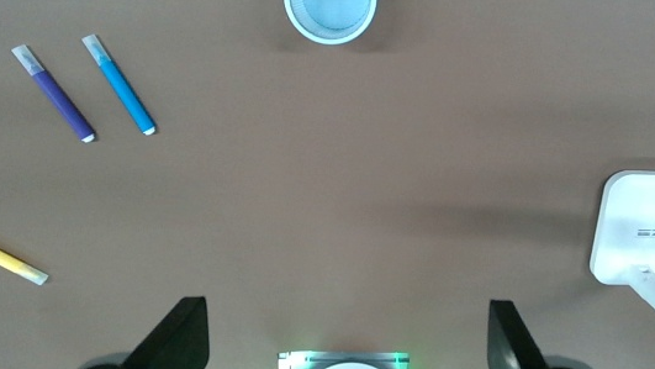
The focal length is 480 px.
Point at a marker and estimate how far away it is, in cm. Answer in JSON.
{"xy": [38, 73], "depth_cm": 56.4}
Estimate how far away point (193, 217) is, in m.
0.639
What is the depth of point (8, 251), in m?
0.648
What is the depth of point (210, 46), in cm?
56.9
